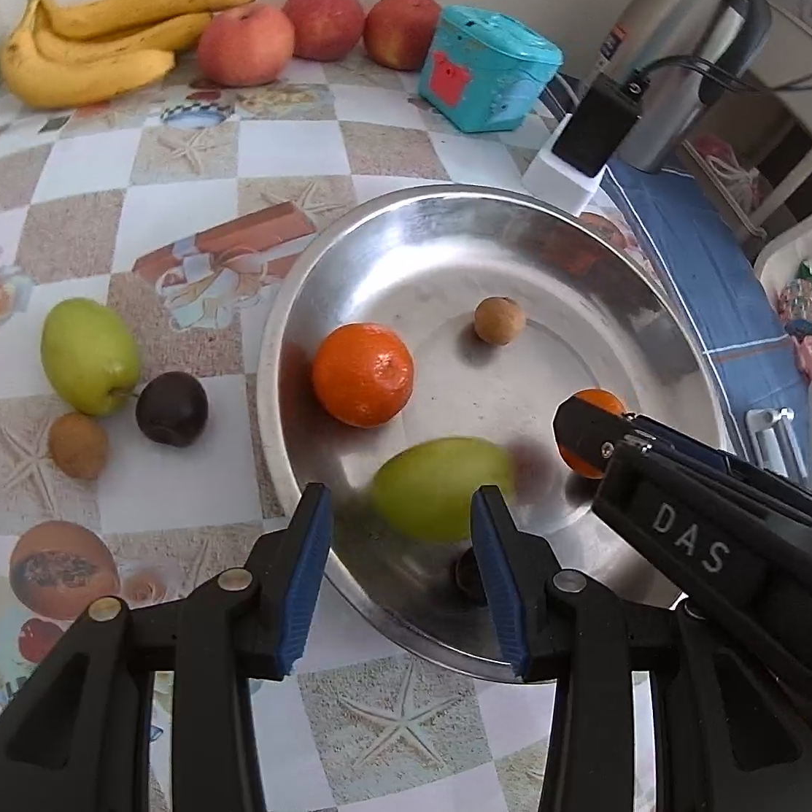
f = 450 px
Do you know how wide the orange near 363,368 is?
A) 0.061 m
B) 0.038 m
B
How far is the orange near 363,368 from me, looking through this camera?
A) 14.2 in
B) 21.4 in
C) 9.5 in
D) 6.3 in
D
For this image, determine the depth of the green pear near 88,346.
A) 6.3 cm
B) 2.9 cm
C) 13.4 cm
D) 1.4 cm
C
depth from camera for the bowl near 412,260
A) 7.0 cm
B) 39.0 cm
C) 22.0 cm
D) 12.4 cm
C
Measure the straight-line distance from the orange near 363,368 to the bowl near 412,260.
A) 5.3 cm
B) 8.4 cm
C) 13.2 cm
B
